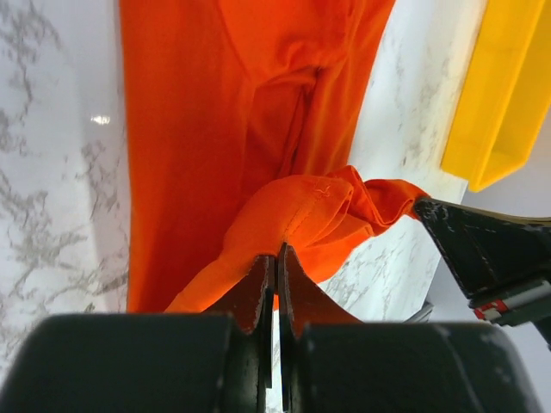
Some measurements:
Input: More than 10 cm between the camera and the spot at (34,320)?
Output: Yes.
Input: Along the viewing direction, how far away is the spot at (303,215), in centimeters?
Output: 16.0 cm.
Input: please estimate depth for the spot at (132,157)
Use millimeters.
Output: 195 mm.
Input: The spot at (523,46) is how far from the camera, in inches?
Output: 15.6 in.
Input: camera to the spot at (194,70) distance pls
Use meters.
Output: 0.191 m.
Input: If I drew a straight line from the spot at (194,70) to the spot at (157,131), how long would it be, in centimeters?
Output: 4.0 cm.
